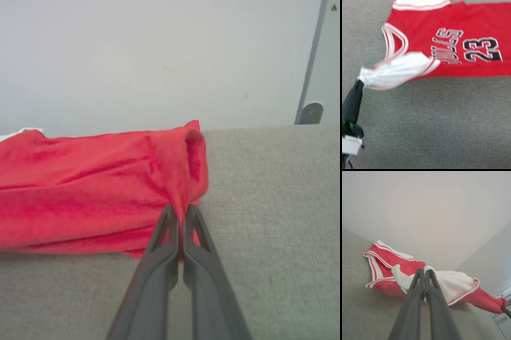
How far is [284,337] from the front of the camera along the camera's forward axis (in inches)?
6.53

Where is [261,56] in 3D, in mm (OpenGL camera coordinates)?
(161, 199, -448)

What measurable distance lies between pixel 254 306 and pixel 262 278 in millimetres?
22

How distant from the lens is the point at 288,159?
285 millimetres

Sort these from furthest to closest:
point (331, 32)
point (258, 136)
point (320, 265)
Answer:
point (331, 32) > point (258, 136) > point (320, 265)

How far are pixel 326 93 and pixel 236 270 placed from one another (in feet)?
1.54

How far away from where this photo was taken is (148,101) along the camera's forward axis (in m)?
0.53

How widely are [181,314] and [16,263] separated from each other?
14.9 cm

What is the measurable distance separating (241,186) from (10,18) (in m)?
0.47

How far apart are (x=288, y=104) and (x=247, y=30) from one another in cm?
17.4

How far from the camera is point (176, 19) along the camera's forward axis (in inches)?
16.45

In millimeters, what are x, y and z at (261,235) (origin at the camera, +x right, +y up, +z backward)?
(77, -56, -218)

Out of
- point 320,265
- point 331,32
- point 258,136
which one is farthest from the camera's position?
point 331,32

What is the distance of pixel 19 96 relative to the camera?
545 millimetres

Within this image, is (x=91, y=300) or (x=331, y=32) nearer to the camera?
(x=91, y=300)

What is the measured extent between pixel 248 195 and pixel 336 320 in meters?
0.12

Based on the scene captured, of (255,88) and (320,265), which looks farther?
(255,88)

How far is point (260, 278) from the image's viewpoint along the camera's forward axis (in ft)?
0.64

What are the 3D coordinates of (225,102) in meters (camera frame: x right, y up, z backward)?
(0.112, 0.136, -0.517)

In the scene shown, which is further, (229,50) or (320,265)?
(229,50)

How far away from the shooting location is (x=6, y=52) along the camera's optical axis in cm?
48.0

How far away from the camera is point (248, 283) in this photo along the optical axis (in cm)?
19.2

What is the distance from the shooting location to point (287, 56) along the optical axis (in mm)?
443
